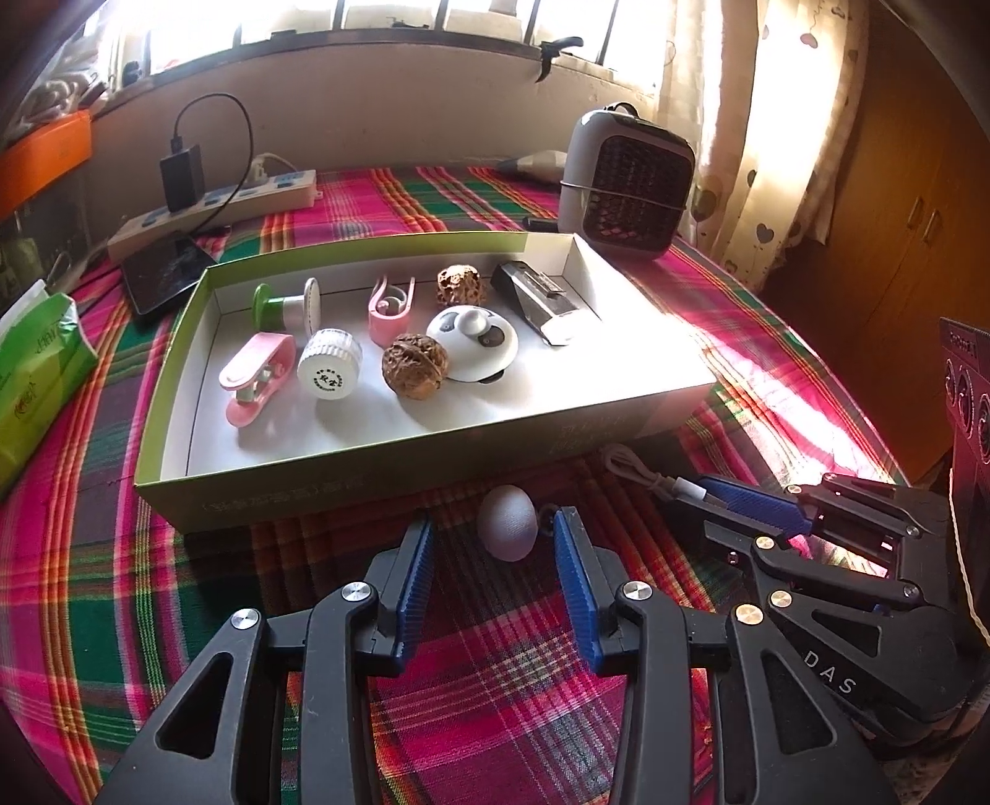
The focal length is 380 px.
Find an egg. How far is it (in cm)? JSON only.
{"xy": [507, 522], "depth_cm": 11.7}
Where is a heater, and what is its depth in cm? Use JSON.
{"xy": [624, 180], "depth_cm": 25.2}
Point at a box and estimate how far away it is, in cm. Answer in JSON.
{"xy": [346, 488], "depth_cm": 11.9}
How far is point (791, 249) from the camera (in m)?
0.69
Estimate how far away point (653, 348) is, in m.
0.20
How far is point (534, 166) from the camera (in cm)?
42.7
